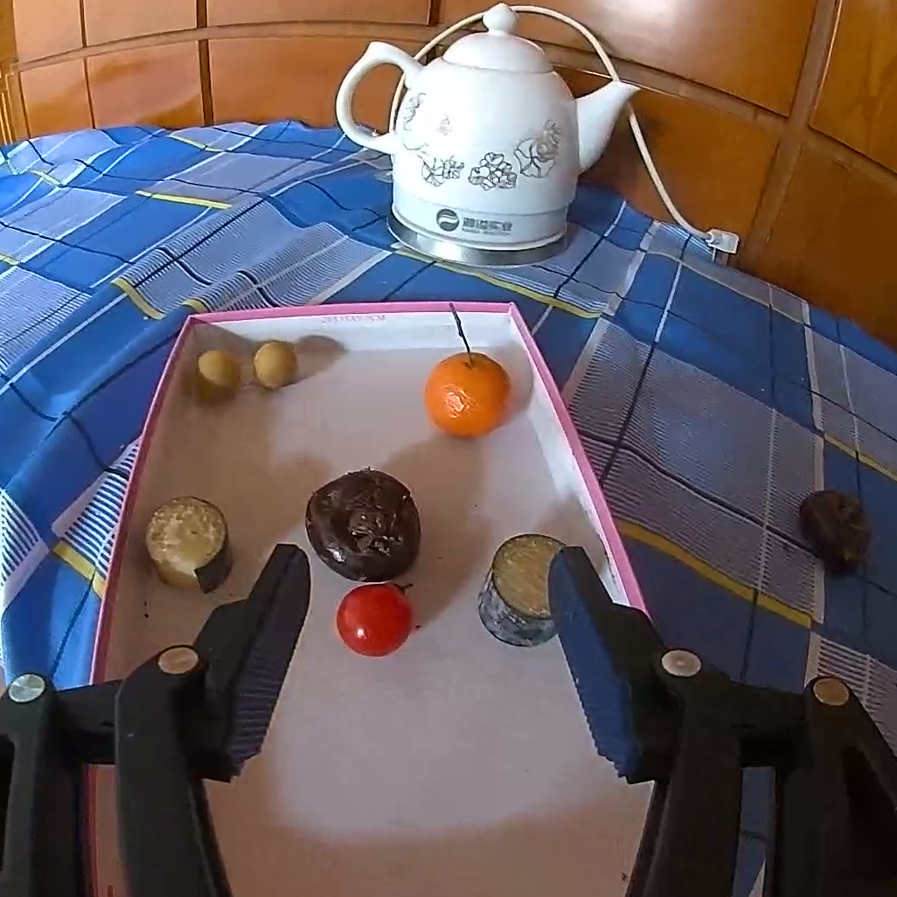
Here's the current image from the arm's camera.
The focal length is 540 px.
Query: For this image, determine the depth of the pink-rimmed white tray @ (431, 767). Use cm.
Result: Around 15.3 cm.
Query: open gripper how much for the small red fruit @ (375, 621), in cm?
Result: Around 2.7 cm.
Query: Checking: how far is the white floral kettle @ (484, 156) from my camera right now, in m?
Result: Around 0.340 m.
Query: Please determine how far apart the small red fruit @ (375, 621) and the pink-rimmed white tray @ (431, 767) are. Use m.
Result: Around 0.056 m.
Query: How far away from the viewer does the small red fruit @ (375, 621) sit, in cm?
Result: Around 17.0 cm.
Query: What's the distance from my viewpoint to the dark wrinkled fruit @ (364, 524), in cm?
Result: Around 19.5 cm.
